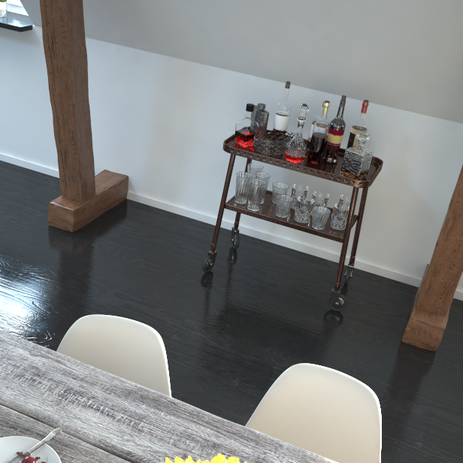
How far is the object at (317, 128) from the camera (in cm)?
324.2
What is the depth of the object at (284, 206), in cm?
344.5
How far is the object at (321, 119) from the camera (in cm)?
338.9
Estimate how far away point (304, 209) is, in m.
3.365
